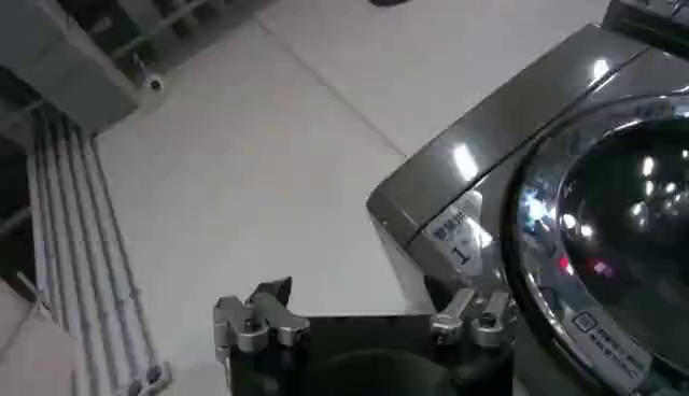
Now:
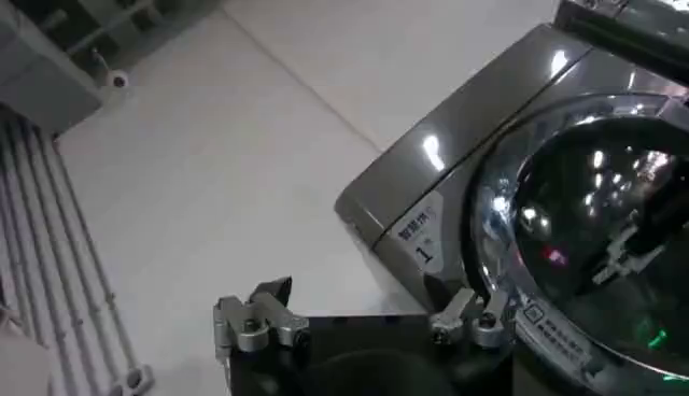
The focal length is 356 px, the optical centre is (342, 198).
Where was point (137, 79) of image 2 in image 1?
[172, 82]
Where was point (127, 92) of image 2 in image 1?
[164, 94]
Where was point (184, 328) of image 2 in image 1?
[205, 327]
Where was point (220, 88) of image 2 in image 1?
[251, 93]
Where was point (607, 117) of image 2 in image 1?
[666, 117]
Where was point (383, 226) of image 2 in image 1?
[417, 225]
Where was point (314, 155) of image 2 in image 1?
[342, 160]
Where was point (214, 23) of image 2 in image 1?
[249, 31]
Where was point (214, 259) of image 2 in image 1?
[238, 260]
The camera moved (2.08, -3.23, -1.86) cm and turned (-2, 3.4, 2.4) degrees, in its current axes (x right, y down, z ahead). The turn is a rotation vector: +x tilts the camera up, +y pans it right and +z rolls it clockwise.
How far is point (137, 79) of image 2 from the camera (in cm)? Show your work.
Match in image 1: (172, 82)
Lens distortion: small
Without the rotation = (172, 82) rotated by (2, -3.4, -2.4) degrees = (138, 72)
Shift in y = 72 - 79 = -7 px, too small to triangulate
Depth ≈ 231.8 cm
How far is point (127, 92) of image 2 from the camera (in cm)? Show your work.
Match in image 1: (164, 94)
Lens distortion: small
Without the rotation = (164, 94) rotated by (2, -3.4, -2.4) degrees = (130, 85)
Shift in y = 85 - 92 = -7 px, too small to triangulate
Depth ≈ 227.3 cm
